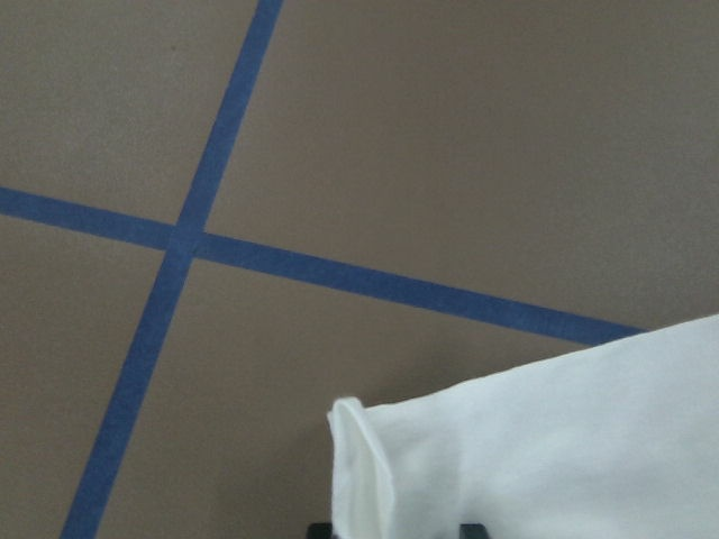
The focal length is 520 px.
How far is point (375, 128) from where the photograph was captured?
20.0cm

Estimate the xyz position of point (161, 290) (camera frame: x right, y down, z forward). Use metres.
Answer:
(-0.067, 0.006, 0.177)

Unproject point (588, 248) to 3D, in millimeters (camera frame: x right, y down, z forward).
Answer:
(82, -9, 187)

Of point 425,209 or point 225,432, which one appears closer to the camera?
point 225,432

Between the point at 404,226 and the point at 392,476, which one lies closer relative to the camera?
the point at 392,476

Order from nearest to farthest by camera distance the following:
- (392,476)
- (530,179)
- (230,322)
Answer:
(392,476) < (230,322) < (530,179)

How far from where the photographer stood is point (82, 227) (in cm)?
18.3

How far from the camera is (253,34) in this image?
8.33 inches

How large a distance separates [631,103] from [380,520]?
18.1 centimetres

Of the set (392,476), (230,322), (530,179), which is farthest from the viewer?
(530,179)

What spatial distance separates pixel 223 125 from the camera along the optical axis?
198 millimetres

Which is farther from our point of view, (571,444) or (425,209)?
(425,209)

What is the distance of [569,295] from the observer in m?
0.181

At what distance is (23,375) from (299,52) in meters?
0.154

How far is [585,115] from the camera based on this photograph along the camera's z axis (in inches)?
8.07

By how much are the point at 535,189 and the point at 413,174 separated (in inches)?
1.78

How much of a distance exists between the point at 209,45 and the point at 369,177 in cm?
8.6

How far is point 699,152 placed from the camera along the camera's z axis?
0.201 meters

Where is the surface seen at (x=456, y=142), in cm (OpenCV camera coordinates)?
(3.7, -5.0, 19.9)

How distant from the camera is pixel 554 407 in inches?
6.43

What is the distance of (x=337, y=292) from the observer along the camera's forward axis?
0.179m

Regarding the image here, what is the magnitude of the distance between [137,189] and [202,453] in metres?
0.095

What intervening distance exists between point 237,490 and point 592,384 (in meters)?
0.116
